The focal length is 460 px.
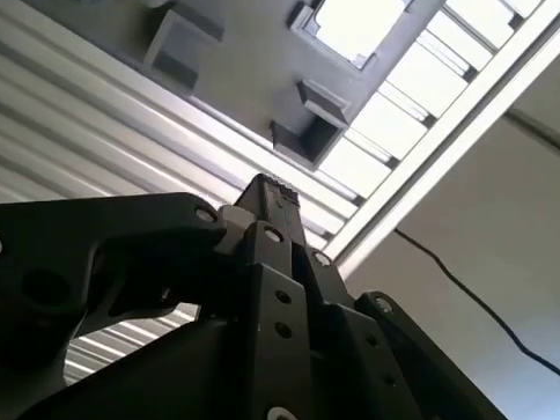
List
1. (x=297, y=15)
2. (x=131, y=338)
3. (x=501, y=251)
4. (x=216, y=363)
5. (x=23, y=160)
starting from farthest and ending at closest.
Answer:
(x=501, y=251)
(x=131, y=338)
(x=23, y=160)
(x=297, y=15)
(x=216, y=363)

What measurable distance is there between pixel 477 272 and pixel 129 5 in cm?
148.8

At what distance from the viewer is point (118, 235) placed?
8.7 cm

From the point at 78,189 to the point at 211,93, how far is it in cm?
13.2

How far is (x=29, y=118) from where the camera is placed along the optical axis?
315 millimetres

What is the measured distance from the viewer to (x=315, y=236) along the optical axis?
385mm

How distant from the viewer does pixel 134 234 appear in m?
0.089

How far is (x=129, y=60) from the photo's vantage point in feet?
0.992

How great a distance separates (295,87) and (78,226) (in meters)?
0.249

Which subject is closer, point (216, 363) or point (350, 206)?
point (216, 363)

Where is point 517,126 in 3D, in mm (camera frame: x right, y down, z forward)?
(313, -110, 621)

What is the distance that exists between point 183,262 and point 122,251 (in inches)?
0.64

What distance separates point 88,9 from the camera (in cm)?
27.9

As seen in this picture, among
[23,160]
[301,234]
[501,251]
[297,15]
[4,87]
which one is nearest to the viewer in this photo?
[301,234]

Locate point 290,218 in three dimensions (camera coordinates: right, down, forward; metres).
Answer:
(0.003, 0.003, 0.140)

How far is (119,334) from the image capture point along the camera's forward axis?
1.396 ft

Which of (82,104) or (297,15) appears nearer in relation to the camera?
(297,15)

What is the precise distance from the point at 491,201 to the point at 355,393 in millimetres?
1441

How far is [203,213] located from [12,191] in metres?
0.301

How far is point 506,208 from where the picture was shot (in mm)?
1400

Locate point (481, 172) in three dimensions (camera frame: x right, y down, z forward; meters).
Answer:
(0.572, -0.104, 1.329)

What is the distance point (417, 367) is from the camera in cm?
10.3

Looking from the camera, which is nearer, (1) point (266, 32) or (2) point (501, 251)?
(1) point (266, 32)
